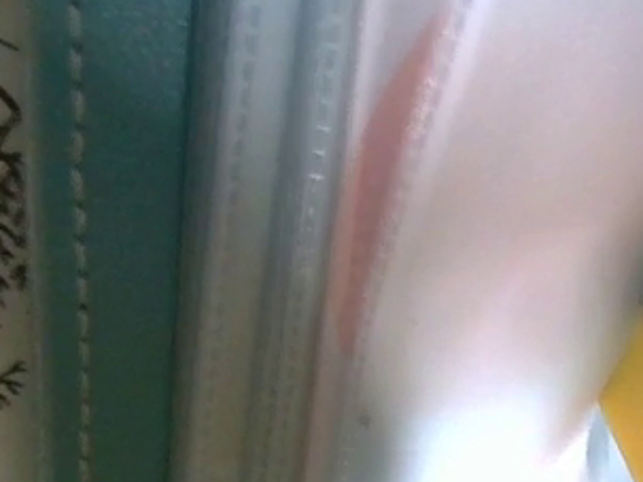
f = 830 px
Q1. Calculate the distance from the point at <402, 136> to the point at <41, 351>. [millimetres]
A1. Approximately 36 millimetres

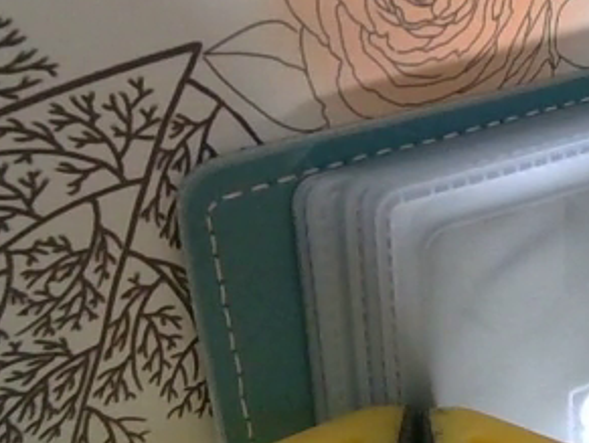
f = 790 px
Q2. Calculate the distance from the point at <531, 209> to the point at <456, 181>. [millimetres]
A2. Approximately 12 millimetres

